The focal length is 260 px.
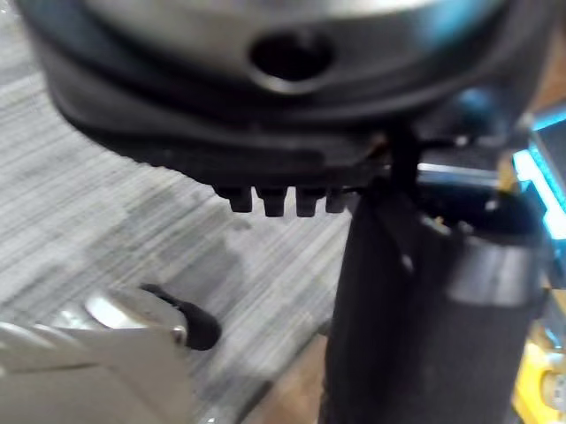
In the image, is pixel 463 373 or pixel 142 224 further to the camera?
pixel 142 224

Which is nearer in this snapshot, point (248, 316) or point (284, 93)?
point (284, 93)

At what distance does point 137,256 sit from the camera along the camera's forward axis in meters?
0.541

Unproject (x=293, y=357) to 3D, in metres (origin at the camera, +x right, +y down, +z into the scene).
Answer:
(-0.002, 0.324, 0.643)

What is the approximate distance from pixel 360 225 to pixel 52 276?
64.3 centimetres

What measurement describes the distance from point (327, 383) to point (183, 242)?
1.849 feet

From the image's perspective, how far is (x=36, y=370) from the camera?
0.452 feet

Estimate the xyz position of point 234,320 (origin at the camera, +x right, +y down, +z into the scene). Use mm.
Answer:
(-136, 217, 601)

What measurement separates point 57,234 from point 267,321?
46.6 cm

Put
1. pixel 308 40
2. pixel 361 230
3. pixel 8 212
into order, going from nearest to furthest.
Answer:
pixel 308 40, pixel 361 230, pixel 8 212

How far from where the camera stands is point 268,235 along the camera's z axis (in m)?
0.649

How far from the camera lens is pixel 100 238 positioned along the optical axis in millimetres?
521

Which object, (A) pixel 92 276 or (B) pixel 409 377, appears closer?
(B) pixel 409 377

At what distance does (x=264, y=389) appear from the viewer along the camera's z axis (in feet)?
2.010

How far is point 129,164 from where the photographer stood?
55.4 centimetres

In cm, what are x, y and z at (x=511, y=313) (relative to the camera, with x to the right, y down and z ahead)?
(3.7, 1.5, 4.3)

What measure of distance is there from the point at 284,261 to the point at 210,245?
18.3cm

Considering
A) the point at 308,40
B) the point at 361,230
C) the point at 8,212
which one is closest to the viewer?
the point at 308,40

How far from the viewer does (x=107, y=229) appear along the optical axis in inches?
20.76

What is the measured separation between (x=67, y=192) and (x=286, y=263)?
1.580 ft

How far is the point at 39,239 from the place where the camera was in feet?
1.594

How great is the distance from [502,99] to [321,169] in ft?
0.118

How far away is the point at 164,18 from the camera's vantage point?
0.036 metres
